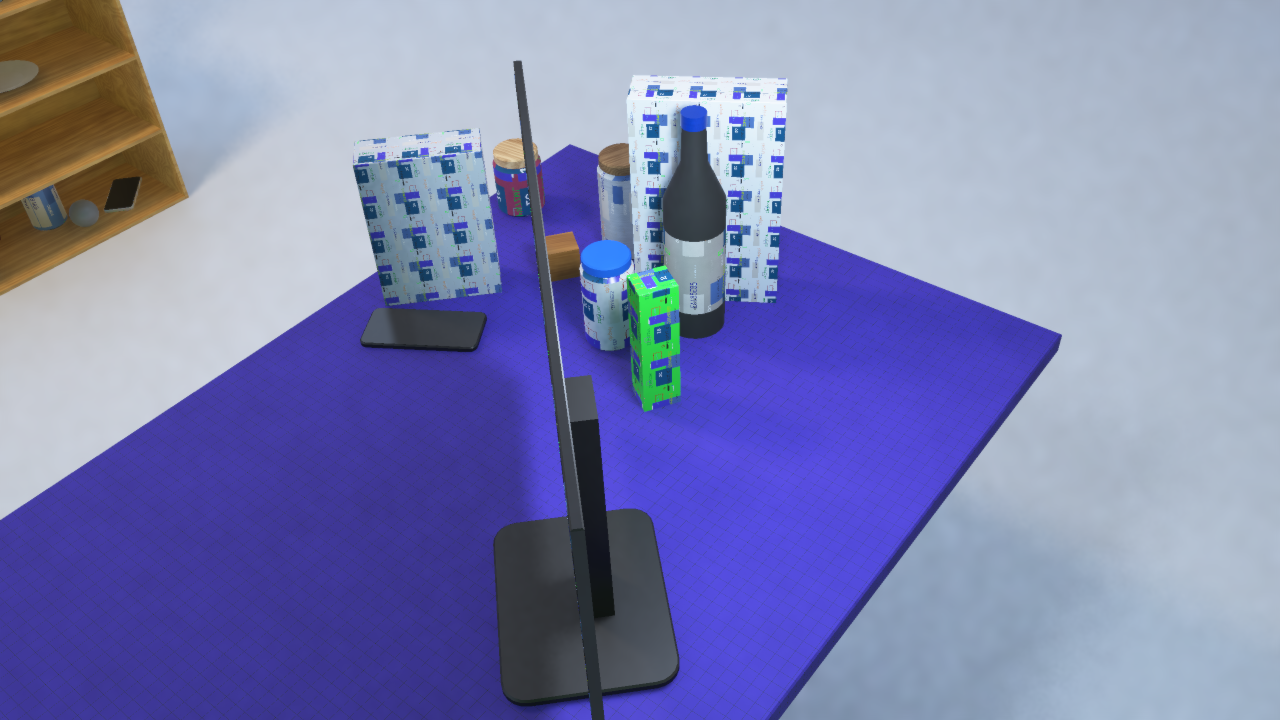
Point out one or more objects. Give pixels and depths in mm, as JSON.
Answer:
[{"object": "bottle", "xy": [696, 231], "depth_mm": 1338}]

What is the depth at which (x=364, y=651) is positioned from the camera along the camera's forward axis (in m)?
1.11

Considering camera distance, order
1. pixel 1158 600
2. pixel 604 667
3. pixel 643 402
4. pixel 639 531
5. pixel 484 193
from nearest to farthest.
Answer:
pixel 604 667, pixel 639 531, pixel 643 402, pixel 484 193, pixel 1158 600

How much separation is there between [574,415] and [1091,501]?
141.1 cm

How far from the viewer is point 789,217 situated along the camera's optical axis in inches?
108.12

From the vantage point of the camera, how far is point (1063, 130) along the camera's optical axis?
300.0cm

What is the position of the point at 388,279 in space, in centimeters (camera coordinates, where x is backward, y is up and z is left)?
(-149.3, 10.5, 32.9)

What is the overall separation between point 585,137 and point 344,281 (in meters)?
0.81

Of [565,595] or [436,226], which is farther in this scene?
[436,226]

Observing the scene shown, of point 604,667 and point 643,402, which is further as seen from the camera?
point 643,402

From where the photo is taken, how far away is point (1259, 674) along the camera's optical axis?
5.805 feet

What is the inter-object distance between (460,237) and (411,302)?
12.3 cm

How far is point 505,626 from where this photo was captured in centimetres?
111.7

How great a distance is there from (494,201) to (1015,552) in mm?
1066

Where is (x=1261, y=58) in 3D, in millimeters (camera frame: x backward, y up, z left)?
(-3254, 860, -1772)

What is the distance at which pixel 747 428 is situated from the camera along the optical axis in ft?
4.34

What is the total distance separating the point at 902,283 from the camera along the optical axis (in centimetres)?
151.7

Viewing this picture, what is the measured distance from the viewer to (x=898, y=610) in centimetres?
188.4
